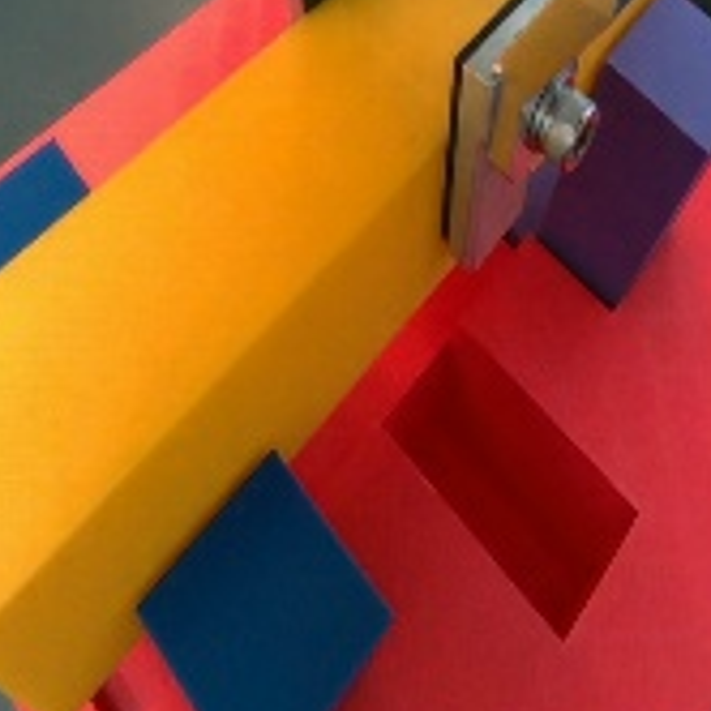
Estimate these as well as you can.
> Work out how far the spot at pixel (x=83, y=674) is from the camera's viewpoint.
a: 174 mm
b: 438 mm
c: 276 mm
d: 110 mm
d
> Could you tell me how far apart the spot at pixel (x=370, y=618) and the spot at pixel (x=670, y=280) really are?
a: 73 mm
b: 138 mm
b
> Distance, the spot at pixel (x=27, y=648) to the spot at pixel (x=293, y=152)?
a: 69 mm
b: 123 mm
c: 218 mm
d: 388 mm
a
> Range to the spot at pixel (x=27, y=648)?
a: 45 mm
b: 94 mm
b
